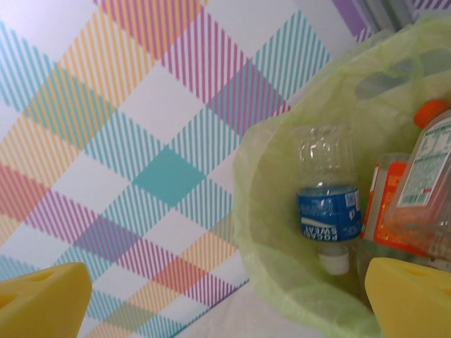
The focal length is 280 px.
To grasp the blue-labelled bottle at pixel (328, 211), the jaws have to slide right.
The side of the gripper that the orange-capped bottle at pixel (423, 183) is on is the right.
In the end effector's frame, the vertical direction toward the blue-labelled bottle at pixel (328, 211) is down.
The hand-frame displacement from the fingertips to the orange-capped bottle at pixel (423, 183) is 14 cm right, 2 cm down and 10 cm forward.
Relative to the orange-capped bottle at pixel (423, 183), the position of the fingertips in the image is lower.
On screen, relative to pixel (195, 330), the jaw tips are higher.
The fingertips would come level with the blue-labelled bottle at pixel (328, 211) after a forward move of 16 cm.
